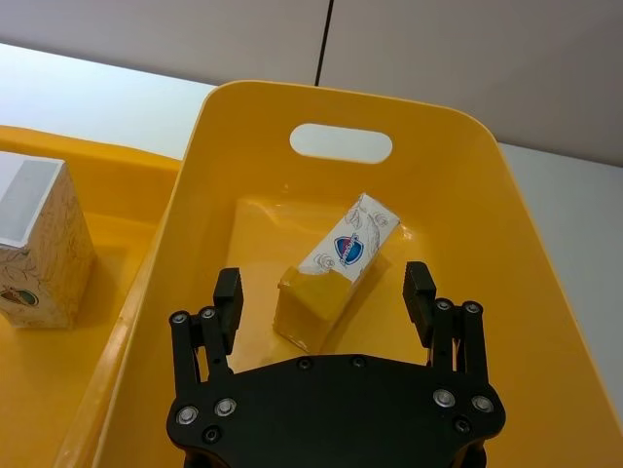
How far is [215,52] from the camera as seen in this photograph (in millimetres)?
414

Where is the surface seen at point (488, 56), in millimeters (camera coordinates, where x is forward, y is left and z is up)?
(363, -168, 170)

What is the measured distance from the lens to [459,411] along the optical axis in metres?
0.103

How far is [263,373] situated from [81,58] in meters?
0.492

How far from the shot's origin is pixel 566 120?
1.301ft

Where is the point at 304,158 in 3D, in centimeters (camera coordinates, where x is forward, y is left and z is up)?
(28.8, 0.7, 5.6)

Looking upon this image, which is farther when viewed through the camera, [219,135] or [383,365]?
[219,135]

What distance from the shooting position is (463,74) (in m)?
0.382

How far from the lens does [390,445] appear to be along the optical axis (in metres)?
0.096

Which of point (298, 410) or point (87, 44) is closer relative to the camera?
point (298, 410)

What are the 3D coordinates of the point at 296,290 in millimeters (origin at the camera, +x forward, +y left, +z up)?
(218, 10, -32)

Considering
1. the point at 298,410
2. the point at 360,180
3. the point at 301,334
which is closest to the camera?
the point at 298,410

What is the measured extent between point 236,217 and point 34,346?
0.512 ft

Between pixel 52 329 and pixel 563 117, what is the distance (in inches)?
19.25

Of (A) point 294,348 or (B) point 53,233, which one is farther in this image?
(A) point 294,348

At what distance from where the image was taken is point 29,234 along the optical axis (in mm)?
180

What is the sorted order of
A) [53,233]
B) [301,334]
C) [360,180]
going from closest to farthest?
[53,233]
[301,334]
[360,180]

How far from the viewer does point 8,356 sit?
0.750 feet

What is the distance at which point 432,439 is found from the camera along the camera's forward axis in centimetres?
9.7

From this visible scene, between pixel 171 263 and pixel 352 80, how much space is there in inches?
12.11

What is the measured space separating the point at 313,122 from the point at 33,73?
328 millimetres

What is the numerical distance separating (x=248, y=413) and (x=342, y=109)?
0.203m

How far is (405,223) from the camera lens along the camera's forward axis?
0.334m
